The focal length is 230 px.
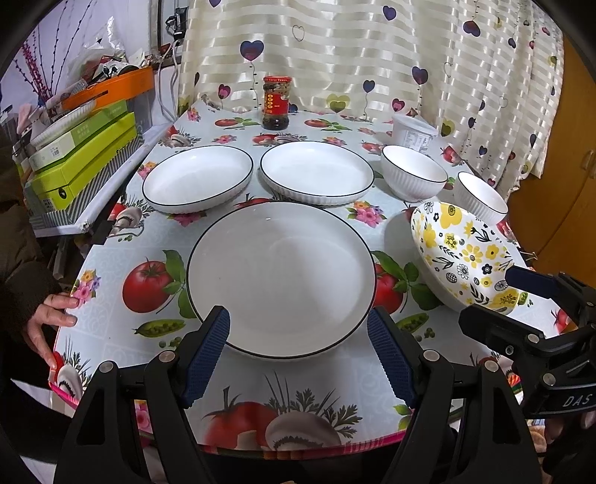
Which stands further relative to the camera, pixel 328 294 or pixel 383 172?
pixel 383 172

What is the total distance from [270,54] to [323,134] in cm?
28.9

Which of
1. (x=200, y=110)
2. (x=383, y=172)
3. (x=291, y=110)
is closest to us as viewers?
(x=383, y=172)

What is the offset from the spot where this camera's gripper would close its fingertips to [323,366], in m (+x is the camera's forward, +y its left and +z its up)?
(0.045, -0.023, -0.064)

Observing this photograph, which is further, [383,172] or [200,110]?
[200,110]

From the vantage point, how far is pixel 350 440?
0.129 meters

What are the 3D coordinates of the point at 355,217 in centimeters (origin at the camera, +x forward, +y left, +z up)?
(30.3, -8.0, 4.4)

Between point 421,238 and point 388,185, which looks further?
point 388,185

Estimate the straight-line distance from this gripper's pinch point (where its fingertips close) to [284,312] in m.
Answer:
0.076

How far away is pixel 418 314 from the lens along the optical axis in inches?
8.31

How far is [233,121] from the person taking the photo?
1.791 feet

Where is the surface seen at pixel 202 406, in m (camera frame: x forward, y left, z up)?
(0.143, 0.076, -0.128)

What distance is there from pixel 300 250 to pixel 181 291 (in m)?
0.135

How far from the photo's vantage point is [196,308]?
170 millimetres

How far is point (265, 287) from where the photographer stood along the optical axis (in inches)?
8.59

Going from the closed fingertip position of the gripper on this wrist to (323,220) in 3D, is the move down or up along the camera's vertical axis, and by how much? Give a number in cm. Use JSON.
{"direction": "up", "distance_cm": 6.7}

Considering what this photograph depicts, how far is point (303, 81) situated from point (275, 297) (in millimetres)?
622

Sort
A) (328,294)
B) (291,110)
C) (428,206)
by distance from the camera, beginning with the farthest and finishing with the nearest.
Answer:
1. (291,110)
2. (428,206)
3. (328,294)

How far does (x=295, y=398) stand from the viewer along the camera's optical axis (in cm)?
15.6

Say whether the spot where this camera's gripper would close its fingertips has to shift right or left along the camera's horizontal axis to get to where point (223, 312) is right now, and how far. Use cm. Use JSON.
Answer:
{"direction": "left", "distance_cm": 3.6}

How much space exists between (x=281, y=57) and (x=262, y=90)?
0.401 ft

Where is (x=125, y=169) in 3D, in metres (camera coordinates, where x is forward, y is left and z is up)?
(0.387, 0.385, 0.182)

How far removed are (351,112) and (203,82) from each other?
47.1 cm

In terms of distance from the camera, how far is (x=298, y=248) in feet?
0.824

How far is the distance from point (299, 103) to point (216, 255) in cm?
59.7

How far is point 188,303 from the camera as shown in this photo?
205 mm

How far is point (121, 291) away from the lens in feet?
0.659
